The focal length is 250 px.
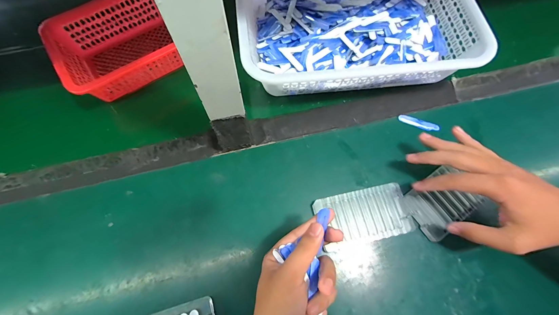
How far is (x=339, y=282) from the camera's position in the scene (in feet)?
1.03

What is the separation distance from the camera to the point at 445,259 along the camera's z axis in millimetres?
333

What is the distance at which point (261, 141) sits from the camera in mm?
379

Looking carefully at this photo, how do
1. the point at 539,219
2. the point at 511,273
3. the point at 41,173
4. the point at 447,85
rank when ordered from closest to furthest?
the point at 539,219 < the point at 511,273 < the point at 41,173 < the point at 447,85

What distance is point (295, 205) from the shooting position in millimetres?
355

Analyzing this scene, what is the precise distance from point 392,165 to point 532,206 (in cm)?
15.2

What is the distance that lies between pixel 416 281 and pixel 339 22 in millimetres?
402

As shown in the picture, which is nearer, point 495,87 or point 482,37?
point 482,37

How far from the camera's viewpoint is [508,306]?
1.037 ft

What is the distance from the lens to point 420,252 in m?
0.34

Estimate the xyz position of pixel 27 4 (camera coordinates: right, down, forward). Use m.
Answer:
(-0.510, -0.310, 0.513)

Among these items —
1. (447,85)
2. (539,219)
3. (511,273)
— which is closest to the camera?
(539,219)

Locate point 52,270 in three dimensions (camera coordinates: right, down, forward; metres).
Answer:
(-0.288, 0.144, 0.322)

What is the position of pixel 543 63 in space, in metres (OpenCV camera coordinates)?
(0.467, -0.166, 0.448)

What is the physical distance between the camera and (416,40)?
0.43 metres

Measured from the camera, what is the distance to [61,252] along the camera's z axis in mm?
329

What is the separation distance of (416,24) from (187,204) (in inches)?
18.95

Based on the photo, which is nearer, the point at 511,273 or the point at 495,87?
the point at 511,273

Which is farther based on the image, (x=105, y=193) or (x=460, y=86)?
(x=460, y=86)

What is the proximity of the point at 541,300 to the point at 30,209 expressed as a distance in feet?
2.23

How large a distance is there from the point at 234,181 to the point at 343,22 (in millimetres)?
310

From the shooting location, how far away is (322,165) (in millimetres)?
374

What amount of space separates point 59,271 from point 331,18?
53.7 centimetres
